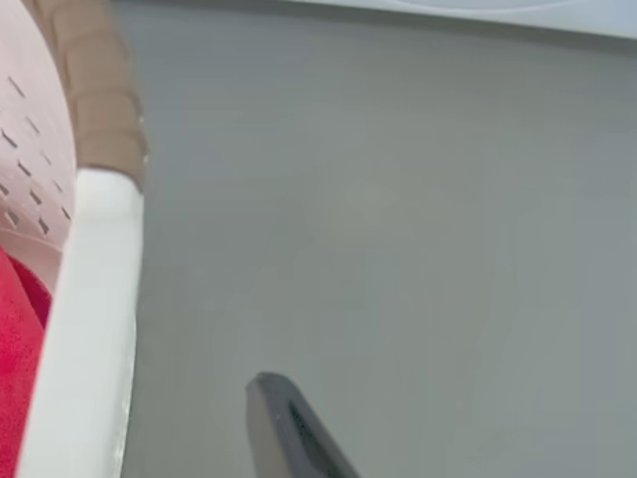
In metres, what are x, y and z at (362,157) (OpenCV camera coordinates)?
(0.013, -0.028, 0.257)

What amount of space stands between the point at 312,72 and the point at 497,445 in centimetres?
14.1

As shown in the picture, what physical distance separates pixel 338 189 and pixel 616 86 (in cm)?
9.6

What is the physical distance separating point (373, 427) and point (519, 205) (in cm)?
8.8

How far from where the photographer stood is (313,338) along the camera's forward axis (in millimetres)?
235

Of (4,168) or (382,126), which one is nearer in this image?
(4,168)

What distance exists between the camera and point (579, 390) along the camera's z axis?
0.238m

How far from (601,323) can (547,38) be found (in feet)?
0.328

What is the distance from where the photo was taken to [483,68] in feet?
0.889

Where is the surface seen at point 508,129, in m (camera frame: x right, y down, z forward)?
(0.060, -0.035, 0.265)

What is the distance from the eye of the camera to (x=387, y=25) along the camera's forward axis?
0.902ft

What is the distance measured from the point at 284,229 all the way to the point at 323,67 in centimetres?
6.2

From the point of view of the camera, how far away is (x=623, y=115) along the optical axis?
0.882 ft

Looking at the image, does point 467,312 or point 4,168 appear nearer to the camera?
point 4,168

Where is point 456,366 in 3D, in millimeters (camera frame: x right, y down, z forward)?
(42, 41, 237)

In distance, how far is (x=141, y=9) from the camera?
0.265 m

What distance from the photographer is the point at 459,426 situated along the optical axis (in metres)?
0.231

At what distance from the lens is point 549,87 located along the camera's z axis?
0.270 m

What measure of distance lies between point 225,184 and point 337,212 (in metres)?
0.040

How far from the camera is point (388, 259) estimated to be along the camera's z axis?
0.246 metres
